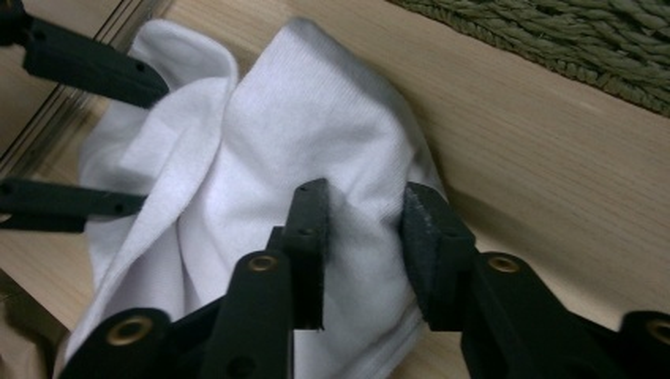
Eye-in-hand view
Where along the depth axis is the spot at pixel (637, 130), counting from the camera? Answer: 11.0cm
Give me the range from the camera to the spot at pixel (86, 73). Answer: 11.2cm
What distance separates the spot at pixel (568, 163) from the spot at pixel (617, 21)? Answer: 4.4cm
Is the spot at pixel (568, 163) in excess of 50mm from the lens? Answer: Yep
